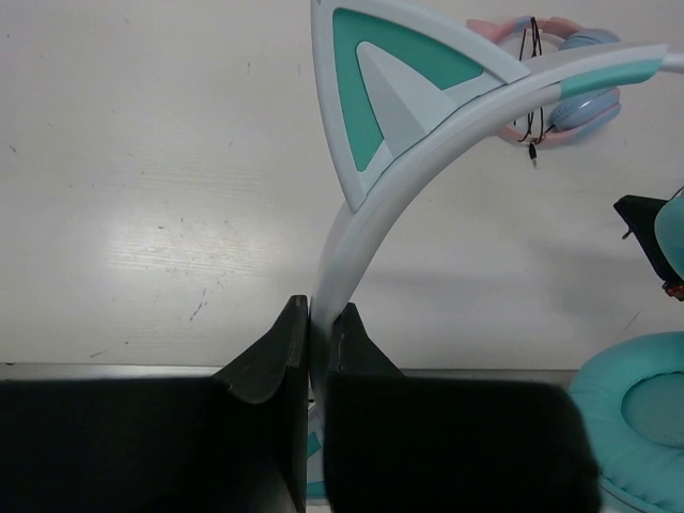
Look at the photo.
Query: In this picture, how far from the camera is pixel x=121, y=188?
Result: 489 mm
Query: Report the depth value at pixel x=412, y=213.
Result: 553 mm
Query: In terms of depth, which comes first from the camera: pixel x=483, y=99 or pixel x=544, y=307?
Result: pixel x=483, y=99
